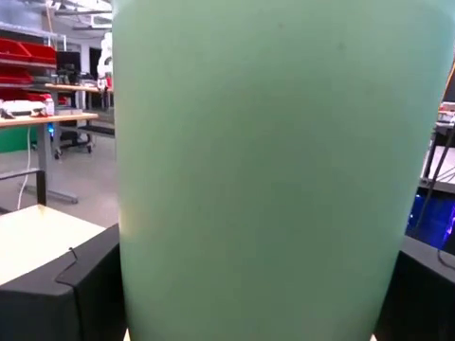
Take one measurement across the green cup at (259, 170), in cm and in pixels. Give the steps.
Physical size: about 6.1 cm
Edge pixels: (119, 170), (420, 170)
Apparent size = 420 - 119 = 301 px
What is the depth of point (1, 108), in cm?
218.3
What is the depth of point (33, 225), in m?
0.227
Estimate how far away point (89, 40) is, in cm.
508.9
